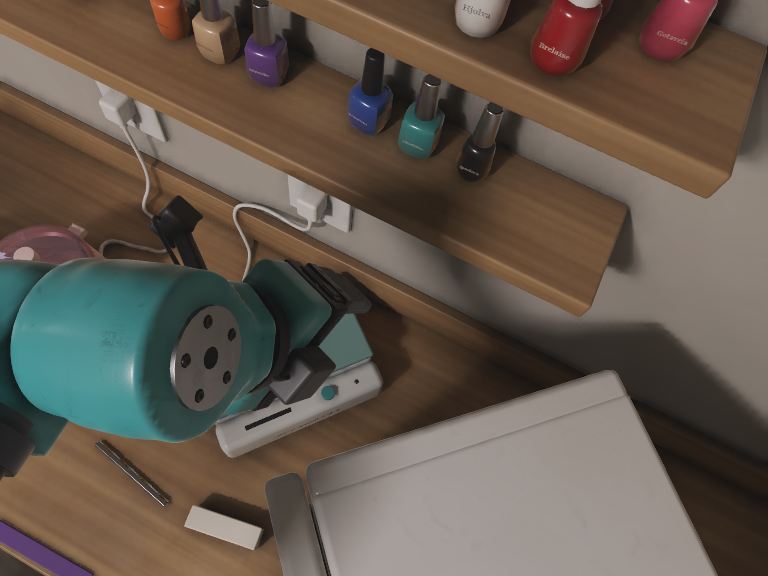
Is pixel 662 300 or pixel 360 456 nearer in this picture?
pixel 360 456

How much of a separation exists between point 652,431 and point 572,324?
0.750 feet

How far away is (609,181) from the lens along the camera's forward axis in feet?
1.580

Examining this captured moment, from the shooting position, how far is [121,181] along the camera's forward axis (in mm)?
913

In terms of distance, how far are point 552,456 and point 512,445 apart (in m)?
0.032

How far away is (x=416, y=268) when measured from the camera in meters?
0.759

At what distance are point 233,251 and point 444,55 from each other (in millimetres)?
628

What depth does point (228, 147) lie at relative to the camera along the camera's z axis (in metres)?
0.731

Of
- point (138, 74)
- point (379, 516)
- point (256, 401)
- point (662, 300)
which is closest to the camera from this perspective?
point (256, 401)

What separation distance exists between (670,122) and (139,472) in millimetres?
710

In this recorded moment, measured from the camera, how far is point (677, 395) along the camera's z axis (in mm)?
712

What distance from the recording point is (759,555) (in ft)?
2.519

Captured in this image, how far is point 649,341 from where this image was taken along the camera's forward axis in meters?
0.645

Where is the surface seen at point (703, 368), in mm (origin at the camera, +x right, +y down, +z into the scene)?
(353, 89, 639)

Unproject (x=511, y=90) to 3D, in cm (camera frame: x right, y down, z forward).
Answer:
(6.9, -10.7, 31.2)

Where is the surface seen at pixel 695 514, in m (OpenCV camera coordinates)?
(0.421, 0.306, 0.782)

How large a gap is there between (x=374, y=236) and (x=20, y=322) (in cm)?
51.2

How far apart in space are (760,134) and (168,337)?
0.390 metres

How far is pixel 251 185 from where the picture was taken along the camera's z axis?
0.785 m

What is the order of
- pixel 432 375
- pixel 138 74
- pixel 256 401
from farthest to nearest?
pixel 432 375 → pixel 138 74 → pixel 256 401

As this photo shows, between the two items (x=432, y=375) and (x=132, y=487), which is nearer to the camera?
(x=132, y=487)

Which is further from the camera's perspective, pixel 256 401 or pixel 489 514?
pixel 489 514

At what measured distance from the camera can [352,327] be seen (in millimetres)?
773
